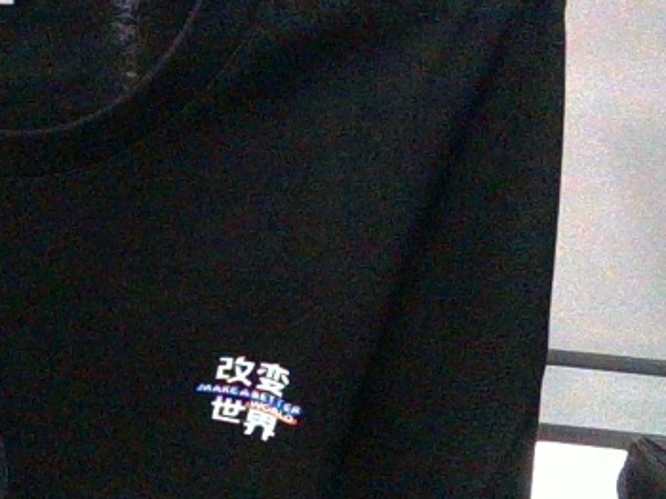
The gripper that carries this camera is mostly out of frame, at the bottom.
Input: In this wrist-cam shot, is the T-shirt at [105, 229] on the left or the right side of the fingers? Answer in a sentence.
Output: To grasp the T-shirt at [105, 229], the jaws have to slide left.
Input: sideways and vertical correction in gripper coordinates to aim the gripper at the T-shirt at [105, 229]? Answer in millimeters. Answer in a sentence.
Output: The gripper should go 54 millimeters to the left and 38 millimeters down.
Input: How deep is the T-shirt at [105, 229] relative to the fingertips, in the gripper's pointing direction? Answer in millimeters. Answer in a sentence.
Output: The gripper's remaining advance to be level with the T-shirt at [105, 229] is 169 millimeters.
